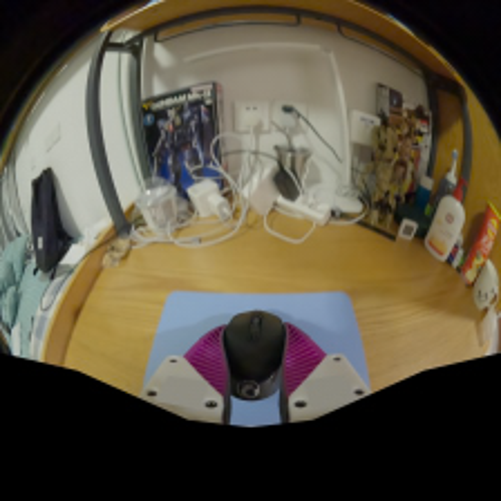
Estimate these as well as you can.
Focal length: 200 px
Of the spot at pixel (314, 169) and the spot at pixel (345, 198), the spot at pixel (345, 198) is lower.
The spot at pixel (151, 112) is 26.2 cm above the table.
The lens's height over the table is 22.8 cm.
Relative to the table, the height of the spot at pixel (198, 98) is 26.6 cm.
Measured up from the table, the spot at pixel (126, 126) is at 25.4 cm.
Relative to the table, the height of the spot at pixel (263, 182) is 7.8 cm.
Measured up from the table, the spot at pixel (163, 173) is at 9.6 cm.
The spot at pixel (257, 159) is 8.6 cm above the table.
